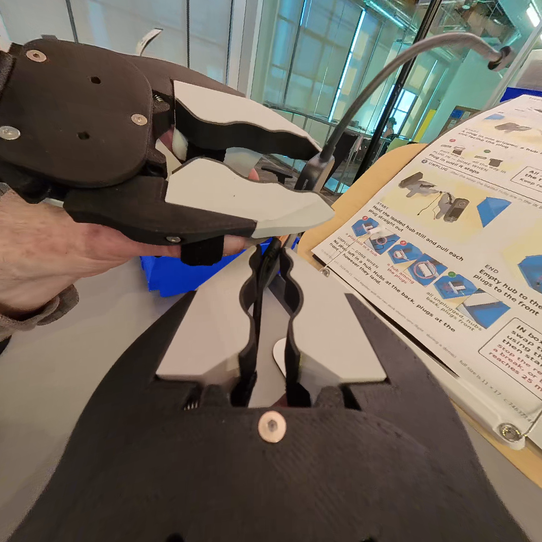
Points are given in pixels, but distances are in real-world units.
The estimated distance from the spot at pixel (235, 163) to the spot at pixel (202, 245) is 70 mm.
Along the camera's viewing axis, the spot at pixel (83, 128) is 87 mm out.
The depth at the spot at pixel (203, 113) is 115 mm.
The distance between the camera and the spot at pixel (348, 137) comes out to 1166 mm.
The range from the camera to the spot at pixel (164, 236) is 93 mm.
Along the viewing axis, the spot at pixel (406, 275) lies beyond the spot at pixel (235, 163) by 96 mm.
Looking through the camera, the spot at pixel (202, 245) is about 114 mm away.
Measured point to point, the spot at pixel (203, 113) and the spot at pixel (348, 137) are 1288 mm apart.
